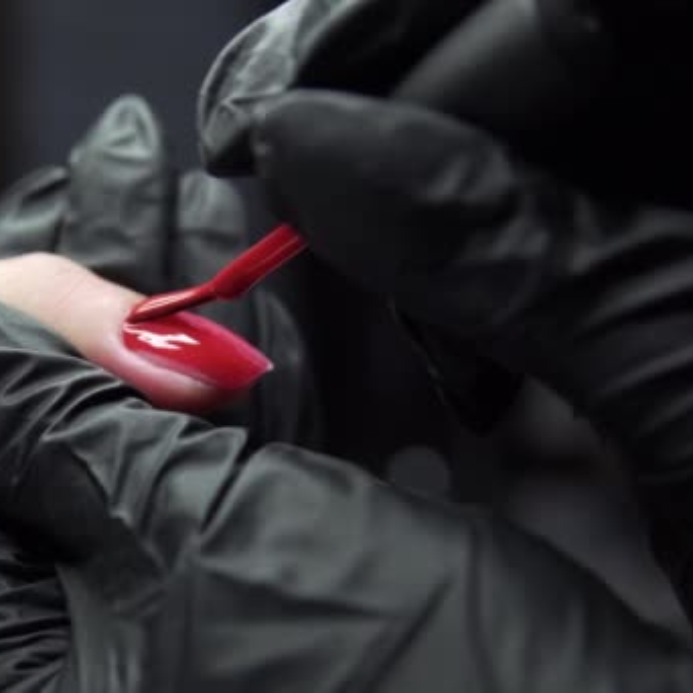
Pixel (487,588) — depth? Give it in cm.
14.5 centimeters
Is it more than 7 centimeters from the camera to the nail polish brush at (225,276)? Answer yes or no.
yes
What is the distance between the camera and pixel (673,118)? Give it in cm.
13.8 centimeters
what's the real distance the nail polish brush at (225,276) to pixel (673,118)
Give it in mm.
52 millimeters
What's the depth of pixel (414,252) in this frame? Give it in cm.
14.3 centimeters
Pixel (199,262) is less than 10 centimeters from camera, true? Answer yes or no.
no
